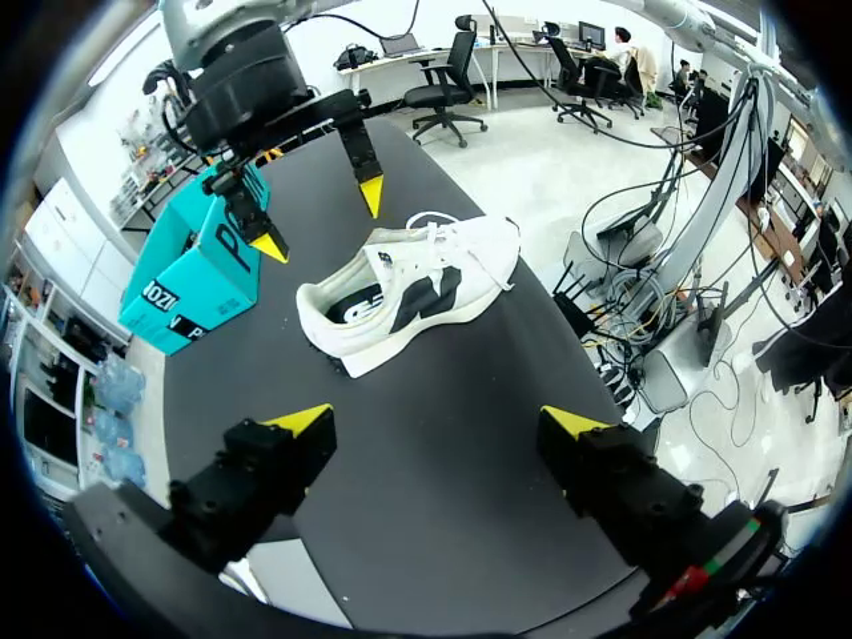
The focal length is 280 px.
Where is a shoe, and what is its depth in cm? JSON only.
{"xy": [398, 293], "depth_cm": 27.1}
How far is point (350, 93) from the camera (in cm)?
14.7
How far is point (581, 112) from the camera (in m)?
2.021
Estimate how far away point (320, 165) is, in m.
0.619
